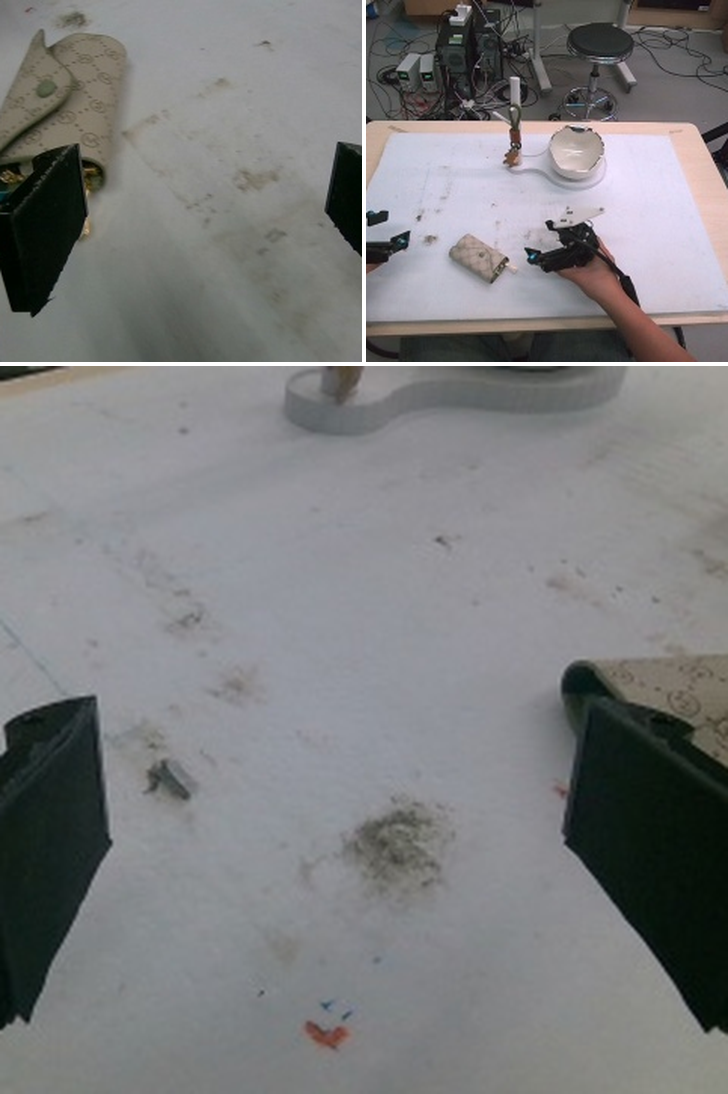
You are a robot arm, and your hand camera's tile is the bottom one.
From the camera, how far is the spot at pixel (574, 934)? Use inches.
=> 7
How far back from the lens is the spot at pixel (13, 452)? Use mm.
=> 302
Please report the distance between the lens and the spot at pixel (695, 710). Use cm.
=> 19
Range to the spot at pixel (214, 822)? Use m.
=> 0.18
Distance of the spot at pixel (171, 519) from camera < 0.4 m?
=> Yes
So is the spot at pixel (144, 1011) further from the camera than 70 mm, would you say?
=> Yes
